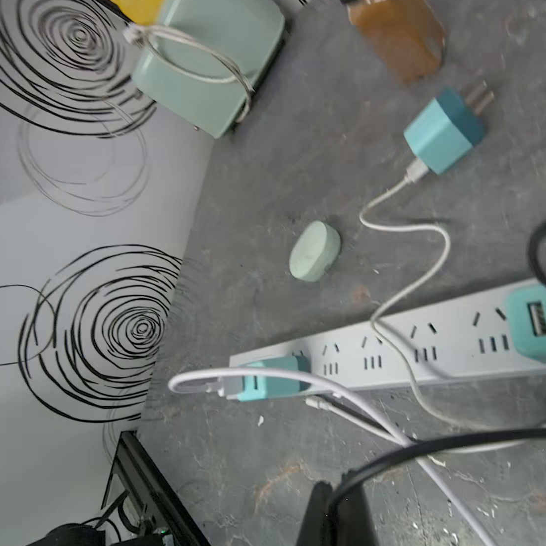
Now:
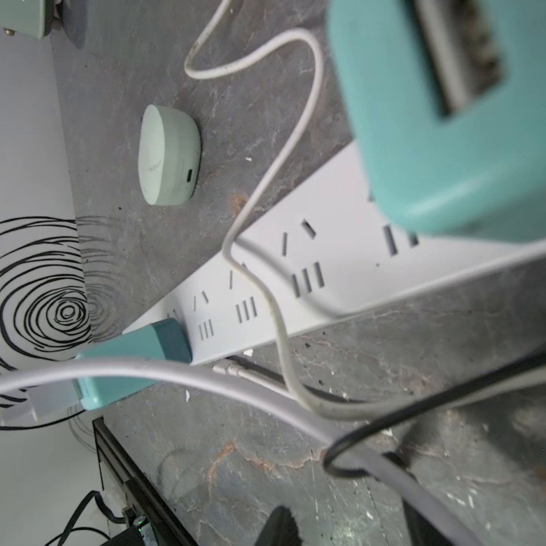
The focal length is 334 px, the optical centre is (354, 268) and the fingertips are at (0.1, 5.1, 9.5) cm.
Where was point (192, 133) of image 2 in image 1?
[338, 243]
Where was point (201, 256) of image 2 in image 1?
[314, 319]
